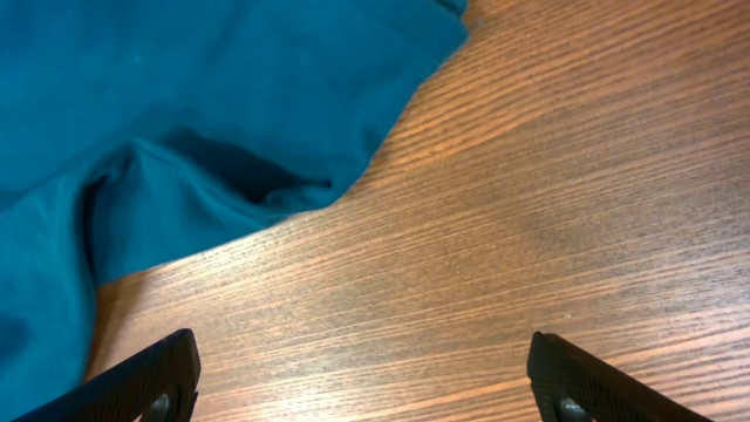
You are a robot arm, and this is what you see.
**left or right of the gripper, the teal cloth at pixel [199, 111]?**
Left

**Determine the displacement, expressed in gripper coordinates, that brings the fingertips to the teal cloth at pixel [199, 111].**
Left: 0.095 meters, up: 0.034 meters, forward: 0.138 meters

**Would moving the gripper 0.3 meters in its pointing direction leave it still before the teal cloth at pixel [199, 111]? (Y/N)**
N

